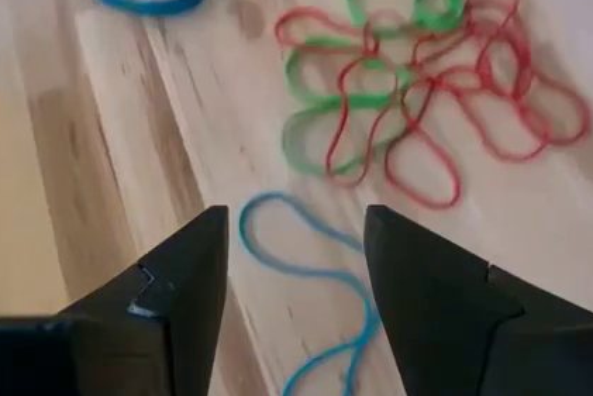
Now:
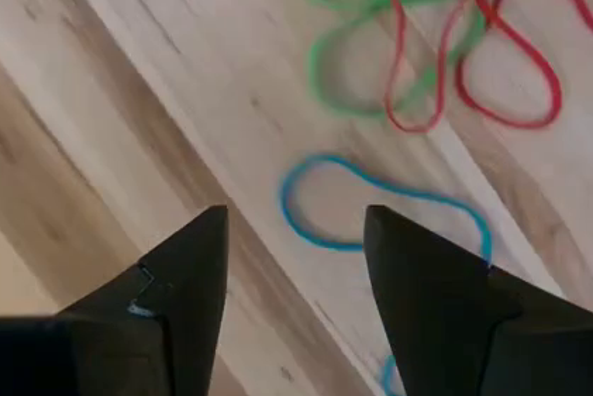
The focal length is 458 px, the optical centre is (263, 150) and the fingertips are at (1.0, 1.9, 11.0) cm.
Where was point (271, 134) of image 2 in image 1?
[247, 174]
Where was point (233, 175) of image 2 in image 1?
[213, 197]
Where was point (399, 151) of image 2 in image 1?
[334, 205]
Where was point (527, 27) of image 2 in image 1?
[439, 137]
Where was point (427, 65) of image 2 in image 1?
[363, 147]
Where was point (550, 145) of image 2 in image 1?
[450, 224]
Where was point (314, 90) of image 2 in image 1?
[283, 150]
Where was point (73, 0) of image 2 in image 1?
[151, 68]
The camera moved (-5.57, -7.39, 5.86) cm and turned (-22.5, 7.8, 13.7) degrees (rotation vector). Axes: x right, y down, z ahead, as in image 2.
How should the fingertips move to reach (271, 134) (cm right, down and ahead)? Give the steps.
Same point in image 1: (247, 174)
Lens distortion: small
Corrected for the turn = (247, 174) rotated by (22.5, -7.8, -13.7) degrees = (165, 0)
Parallax in y = 0 - 134 = -134 px
Pixels from centre = 0 - 150 = -150 px
Depth = (focal length · move down - pixels from centre · move ahead) / parallax = (458 · (-7.39) - (-150) · 5.86) / (-134) = (-3384.62 - (-879)) / (-134) = -2505.62 / (-134) = 18.7 cm
Right of the camera = (x - centre x) · depth / focal length = (271 - 263) · 18.7 / 458 = 0.3 cm
Down from the camera = (y - centre y) · depth / focal length = (134 - 150) · 18.7 / 458 = -0.7 cm
Offset = (right, down, depth) - fingertips = (0.3, -0.7, 18.7) - (1.0, 1.9, 11.0) = (-0.7, -2.6, 7.7) cm
Is that point where the fingertips would close? no
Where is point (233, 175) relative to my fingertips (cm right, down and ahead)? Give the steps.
Same point in image 1: (213, 197)
Lens distortion: small
Corrected for the turn = (213, 197) rotated by (22.5, -7.8, -13.7) degrees = (137, 33)
Parallax in y = 33 - 175 = -142 px
Pixels from centre = 33 - 150 = -117 px
Depth = (focal length · move down - pixels from centre · move ahead) / parallax = (458 · (-7.39) - (-117) · 5.86) / (-142) = (-3384.62 - (-685.62)) / (-142) = -2699 / (-142) = 19.0 cm
Right of the camera = (x - centre x) · depth / focal length = (233 - 263) · 19.0 / 458 = -1.2 cm
Down from the camera = (y - centre y) · depth / focal length = (175 - 150) · 19.0 / 458 = 1.0 cm
Offset = (right, down, depth) - fingertips = (-1.2, 1.0, 19.0) - (1.0, 1.9, 11.0) = (-2.2, -0.9, 8.0) cm
Is that point where the fingertips would close? no
